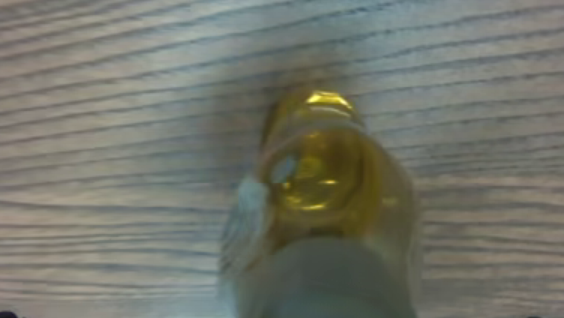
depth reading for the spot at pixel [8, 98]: 23 cm.
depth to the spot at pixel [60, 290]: 25 cm.
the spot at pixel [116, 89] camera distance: 22 cm.
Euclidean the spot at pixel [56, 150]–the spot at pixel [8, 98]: 3 cm.
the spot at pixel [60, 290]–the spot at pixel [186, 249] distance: 7 cm.
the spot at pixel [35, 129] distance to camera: 23 cm.
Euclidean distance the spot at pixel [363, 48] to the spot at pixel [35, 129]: 16 cm.
